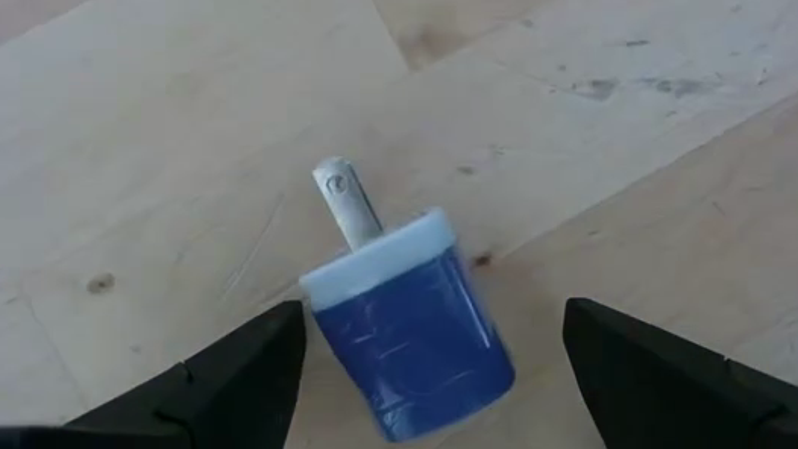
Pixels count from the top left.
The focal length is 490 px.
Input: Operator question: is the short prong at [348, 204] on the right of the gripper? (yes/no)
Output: No.
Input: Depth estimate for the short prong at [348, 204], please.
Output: 10.2 cm.
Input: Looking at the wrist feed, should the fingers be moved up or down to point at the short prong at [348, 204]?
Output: Up.
